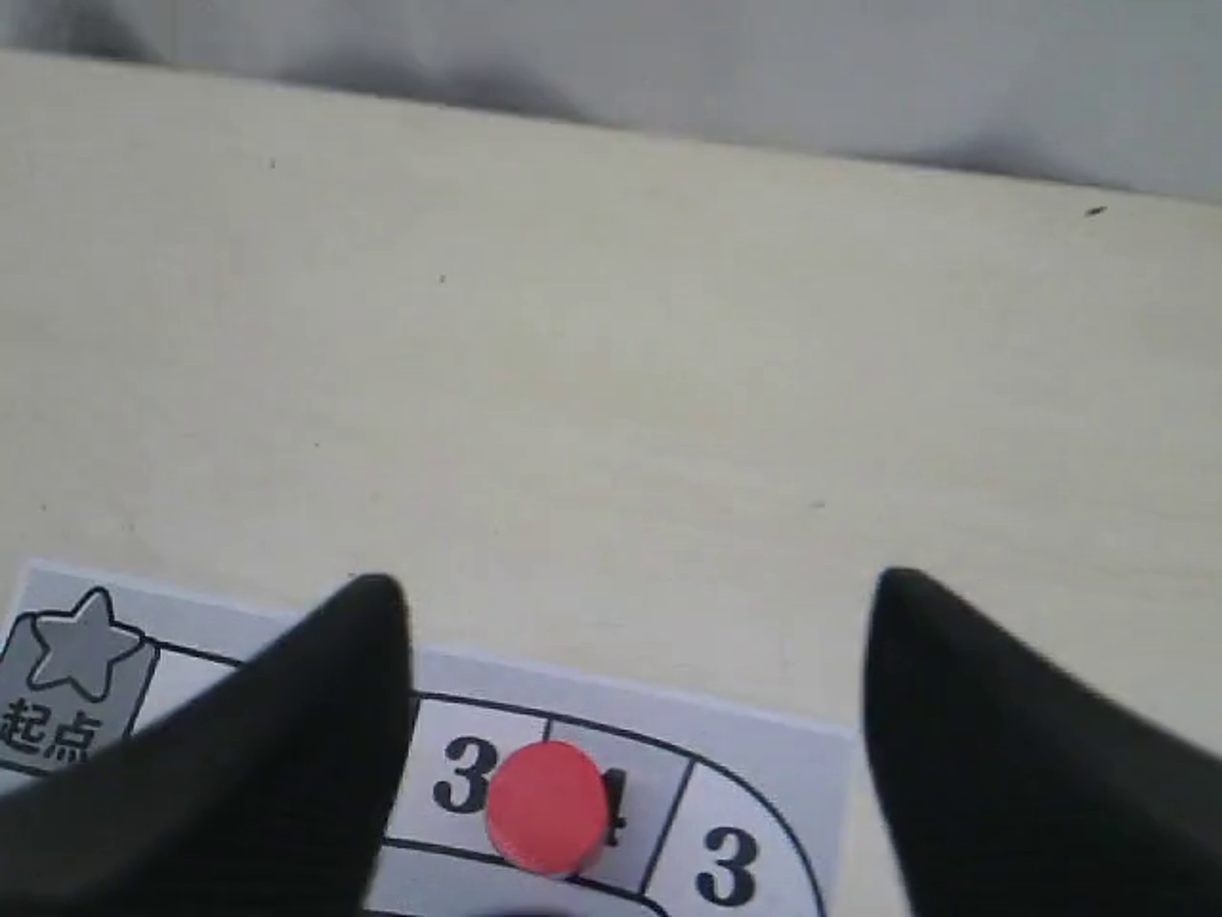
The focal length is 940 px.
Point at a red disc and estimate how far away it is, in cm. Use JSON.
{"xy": [548, 809], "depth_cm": 25.5}
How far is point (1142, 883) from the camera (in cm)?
6.0
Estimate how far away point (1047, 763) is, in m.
0.074
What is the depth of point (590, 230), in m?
0.394
